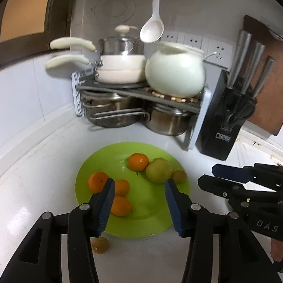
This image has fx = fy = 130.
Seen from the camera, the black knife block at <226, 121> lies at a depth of 28.0 cm.
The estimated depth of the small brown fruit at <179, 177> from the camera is 24.6 cm.
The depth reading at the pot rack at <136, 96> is 31.2 cm.
